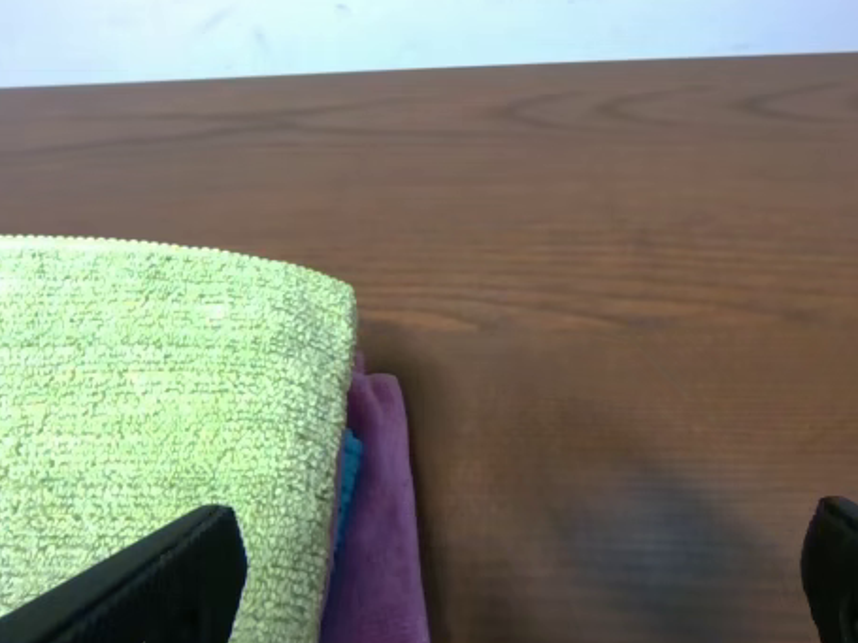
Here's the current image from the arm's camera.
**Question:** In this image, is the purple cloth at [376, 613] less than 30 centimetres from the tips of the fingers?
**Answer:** yes

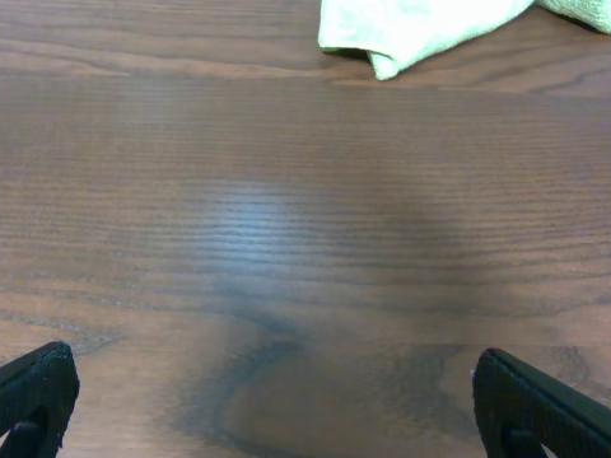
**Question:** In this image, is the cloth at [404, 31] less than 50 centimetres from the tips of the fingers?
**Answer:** yes

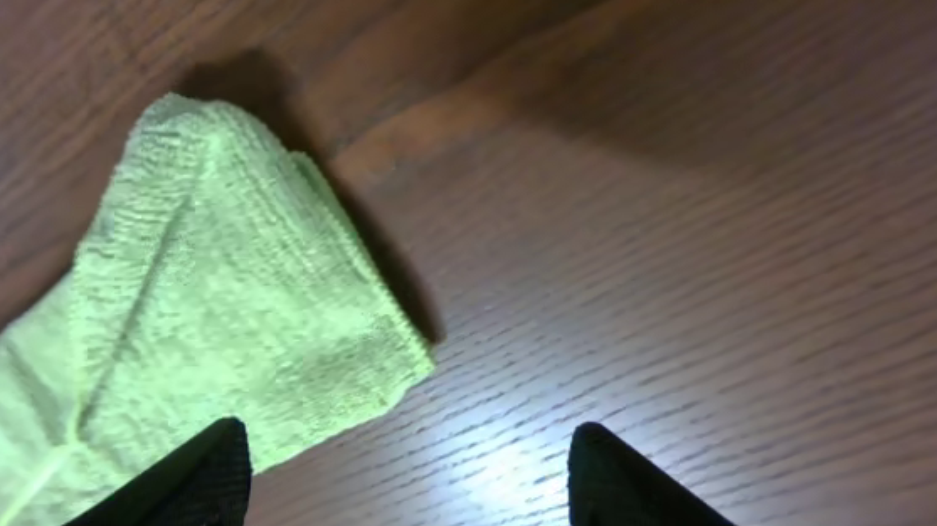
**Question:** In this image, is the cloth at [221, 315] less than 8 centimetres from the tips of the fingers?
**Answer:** no

